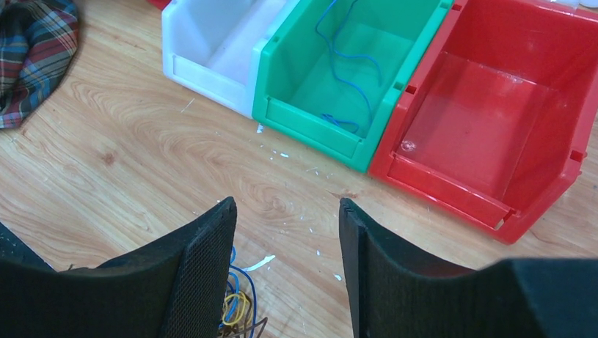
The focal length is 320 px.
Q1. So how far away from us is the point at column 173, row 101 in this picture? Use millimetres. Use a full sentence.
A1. Relative to the camera, the point at column 173, row 101 sits at a depth of 363 mm.

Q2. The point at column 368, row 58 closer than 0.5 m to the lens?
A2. yes

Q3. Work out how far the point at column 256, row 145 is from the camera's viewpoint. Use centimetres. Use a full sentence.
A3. The point at column 256, row 145 has a depth from the camera of 33 cm.

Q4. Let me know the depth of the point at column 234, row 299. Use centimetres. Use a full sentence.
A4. The point at column 234, row 299 sits 27 cm from the camera.

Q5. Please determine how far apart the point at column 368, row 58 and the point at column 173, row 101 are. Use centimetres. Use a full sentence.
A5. The segment joining the point at column 368, row 58 and the point at column 173, row 101 has a length of 23 cm.

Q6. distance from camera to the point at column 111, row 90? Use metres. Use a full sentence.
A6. From where the picture was taken, the point at column 111, row 90 is about 0.38 m away.

